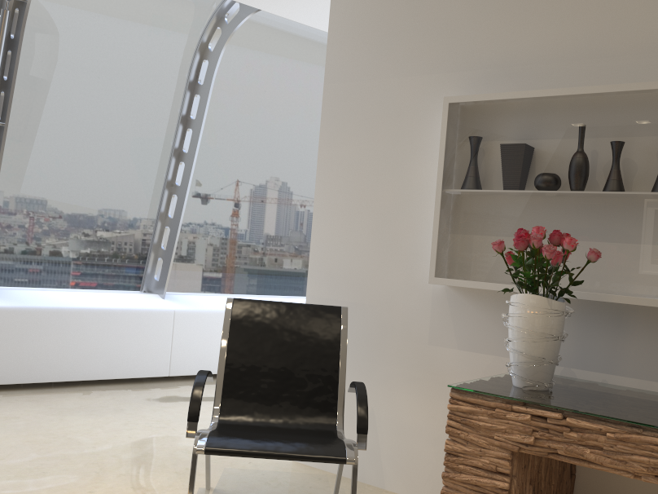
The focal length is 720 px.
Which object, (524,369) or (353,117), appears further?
(353,117)

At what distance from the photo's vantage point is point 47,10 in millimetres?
5299

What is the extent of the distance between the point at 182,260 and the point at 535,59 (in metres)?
4.14

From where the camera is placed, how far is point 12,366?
17.6 ft

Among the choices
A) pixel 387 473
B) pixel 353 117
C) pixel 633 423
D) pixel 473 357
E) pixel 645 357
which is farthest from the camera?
pixel 353 117

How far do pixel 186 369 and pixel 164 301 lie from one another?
0.63 m

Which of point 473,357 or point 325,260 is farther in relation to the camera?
point 325,260

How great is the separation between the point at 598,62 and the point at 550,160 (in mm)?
517

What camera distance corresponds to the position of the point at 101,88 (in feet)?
18.9

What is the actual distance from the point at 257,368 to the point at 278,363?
11 centimetres

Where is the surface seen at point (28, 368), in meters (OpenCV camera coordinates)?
(-2.27, 0.92, 5.45)

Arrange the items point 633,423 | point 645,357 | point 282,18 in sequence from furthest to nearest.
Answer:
point 282,18 > point 645,357 > point 633,423

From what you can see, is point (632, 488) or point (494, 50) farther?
point (494, 50)

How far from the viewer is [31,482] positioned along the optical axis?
348cm

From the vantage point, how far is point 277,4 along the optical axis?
4.97 meters

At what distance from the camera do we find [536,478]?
2.83 m

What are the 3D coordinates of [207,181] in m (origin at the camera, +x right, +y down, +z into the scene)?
(-1.12, -0.60, 6.61)

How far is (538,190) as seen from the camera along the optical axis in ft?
10.7

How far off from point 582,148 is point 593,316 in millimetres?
748

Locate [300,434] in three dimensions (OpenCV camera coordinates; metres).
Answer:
(-0.13, 0.85, 3.28)

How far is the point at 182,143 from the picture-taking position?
629 centimetres

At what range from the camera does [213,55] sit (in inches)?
235

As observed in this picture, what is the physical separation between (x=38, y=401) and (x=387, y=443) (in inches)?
107
